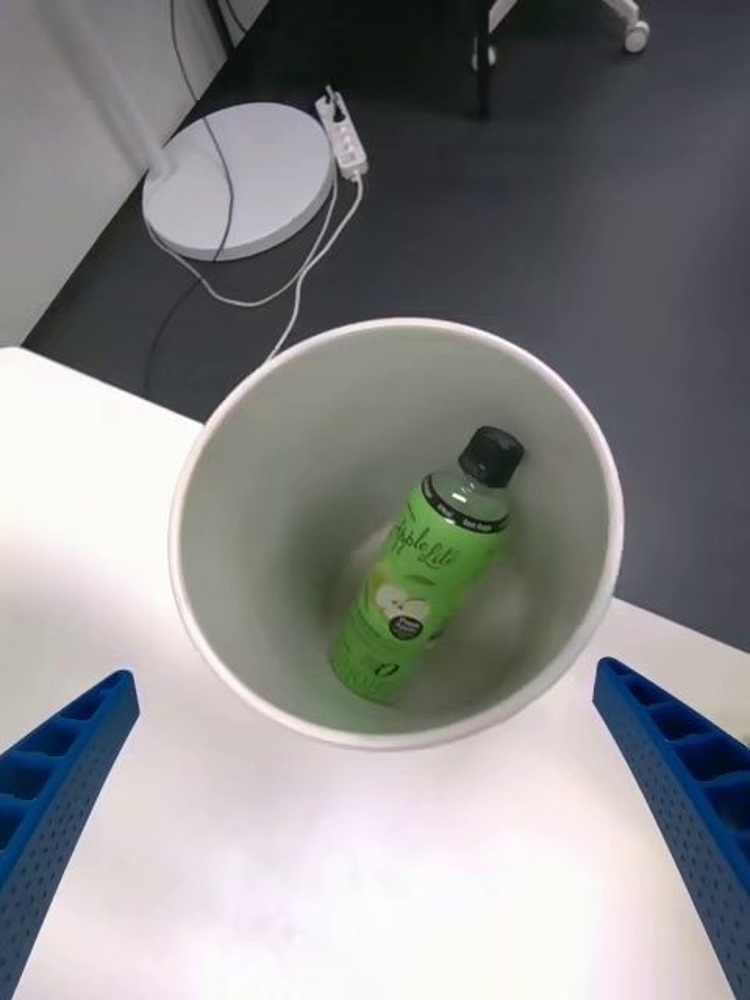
straight-line distance the gray bin @ (282, 469) to the bottle @ (419, 577) = 10.4 cm.
the gray bin width, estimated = 20.2 cm.
the bottle breadth = 6.1 cm.
